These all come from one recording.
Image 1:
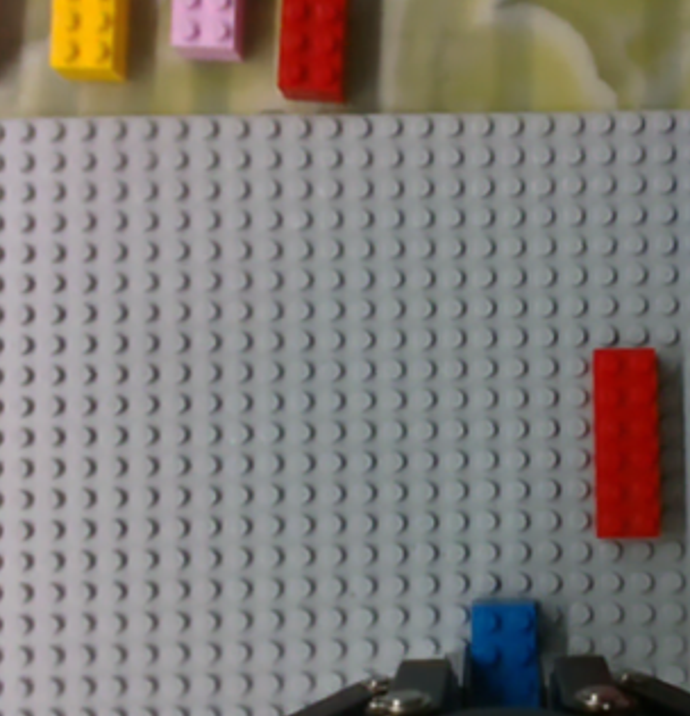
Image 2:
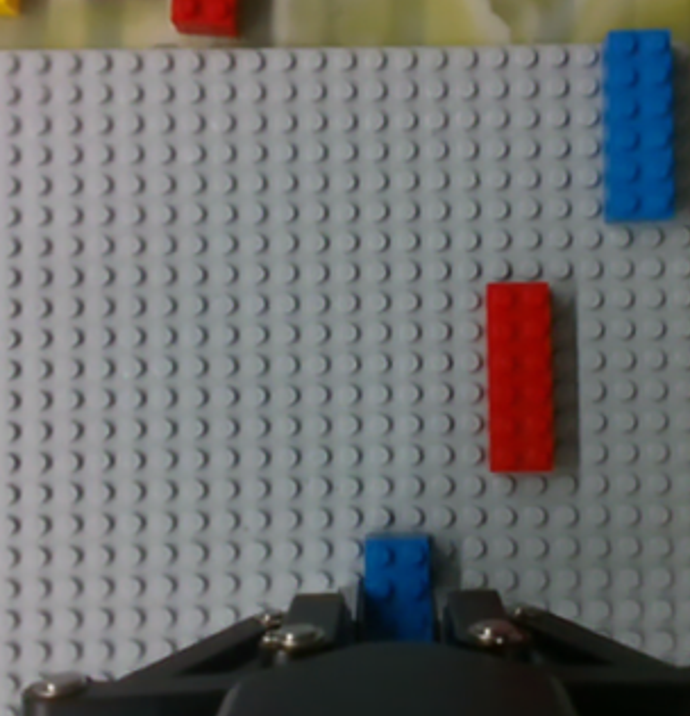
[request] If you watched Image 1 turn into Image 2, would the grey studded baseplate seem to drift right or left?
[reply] Left
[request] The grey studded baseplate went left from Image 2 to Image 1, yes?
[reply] No
